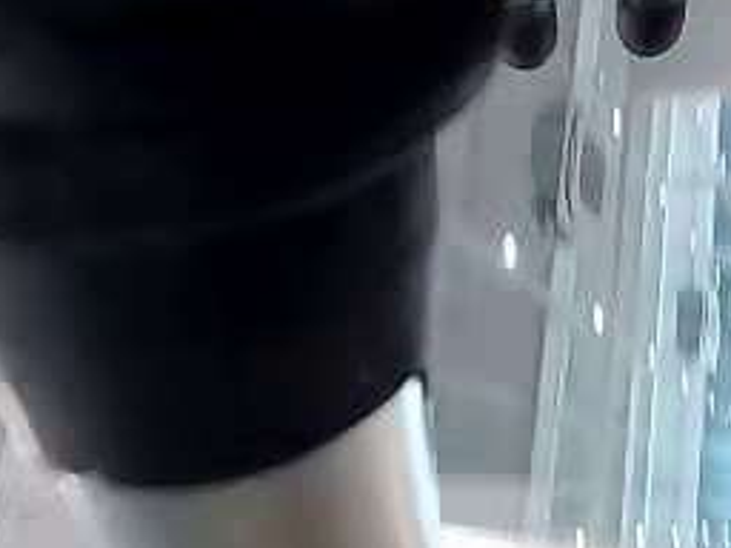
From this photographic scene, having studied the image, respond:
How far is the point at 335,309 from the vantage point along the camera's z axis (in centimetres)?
6.3

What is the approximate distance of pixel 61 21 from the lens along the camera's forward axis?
0.051 metres

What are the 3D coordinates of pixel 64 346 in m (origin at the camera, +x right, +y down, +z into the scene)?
(-0.020, 0.005, 0.064)

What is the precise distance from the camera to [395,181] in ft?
0.201

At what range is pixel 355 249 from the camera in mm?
62

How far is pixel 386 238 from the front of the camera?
0.206 feet

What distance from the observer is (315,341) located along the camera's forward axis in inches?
2.51

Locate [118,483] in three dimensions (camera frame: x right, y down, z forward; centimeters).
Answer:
(-1.8, 1.6, 7.1)

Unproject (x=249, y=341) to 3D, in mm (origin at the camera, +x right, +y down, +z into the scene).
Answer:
(-8, 5, 63)

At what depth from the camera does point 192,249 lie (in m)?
0.059

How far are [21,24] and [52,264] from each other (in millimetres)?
16

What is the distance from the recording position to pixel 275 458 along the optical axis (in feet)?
0.223

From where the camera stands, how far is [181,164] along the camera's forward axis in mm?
55
